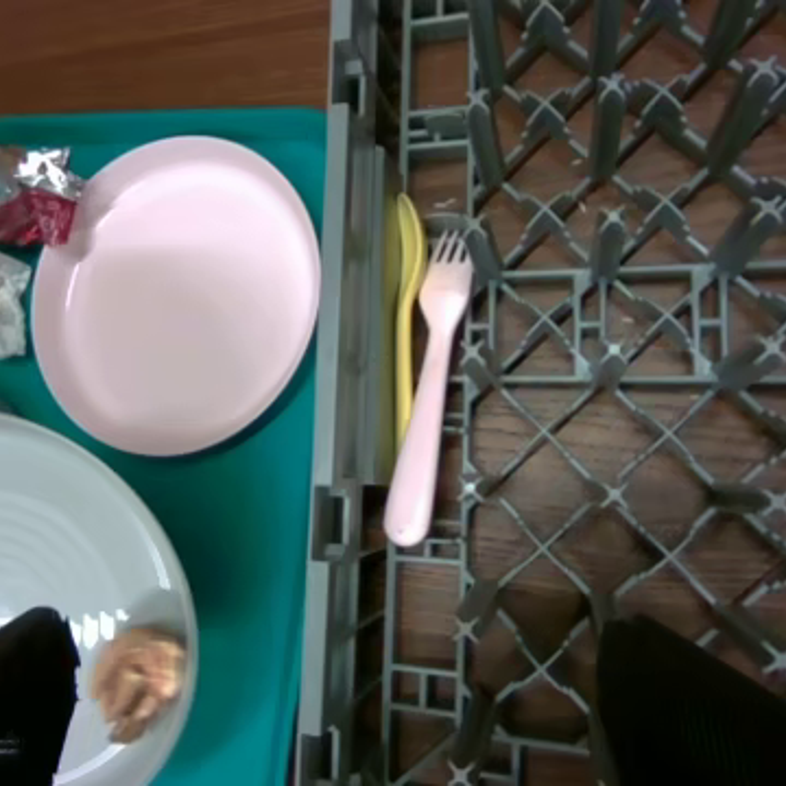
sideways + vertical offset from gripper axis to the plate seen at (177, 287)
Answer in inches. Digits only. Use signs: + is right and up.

[-3.8, -1.9]

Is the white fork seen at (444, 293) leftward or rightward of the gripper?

right

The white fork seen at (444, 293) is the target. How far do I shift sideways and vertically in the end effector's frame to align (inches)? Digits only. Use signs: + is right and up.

[2.0, -1.1]

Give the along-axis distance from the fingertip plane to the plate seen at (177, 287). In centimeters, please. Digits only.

33.7

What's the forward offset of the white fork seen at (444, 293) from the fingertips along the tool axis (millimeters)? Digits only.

258

